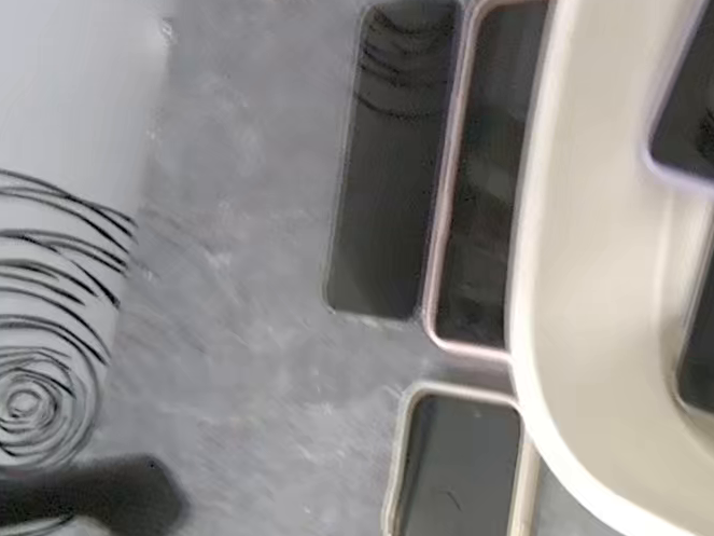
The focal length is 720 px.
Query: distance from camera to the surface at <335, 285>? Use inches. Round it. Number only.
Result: 16
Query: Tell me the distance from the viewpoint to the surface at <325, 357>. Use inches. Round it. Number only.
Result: 17
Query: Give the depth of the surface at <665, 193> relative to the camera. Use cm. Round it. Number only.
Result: 27
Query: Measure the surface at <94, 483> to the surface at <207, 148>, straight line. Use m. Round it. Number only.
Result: 0.38
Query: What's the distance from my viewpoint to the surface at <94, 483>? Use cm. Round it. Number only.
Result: 18
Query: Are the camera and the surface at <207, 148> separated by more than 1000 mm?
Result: no
